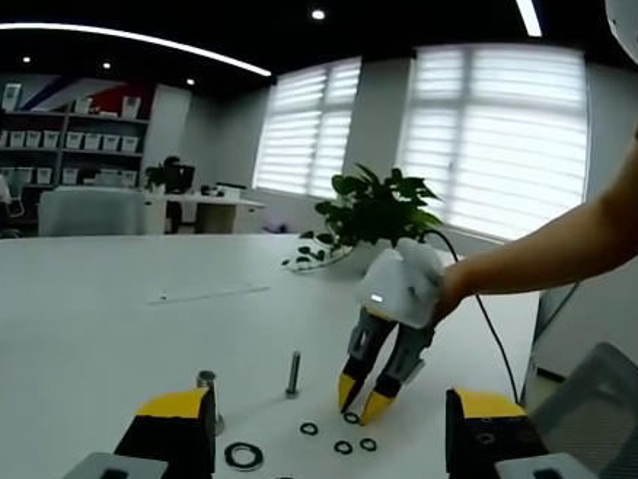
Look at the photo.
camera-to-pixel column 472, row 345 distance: 0.5 m
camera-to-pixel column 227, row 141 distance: 5.1 m
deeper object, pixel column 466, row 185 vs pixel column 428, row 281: pixel column 466, row 185
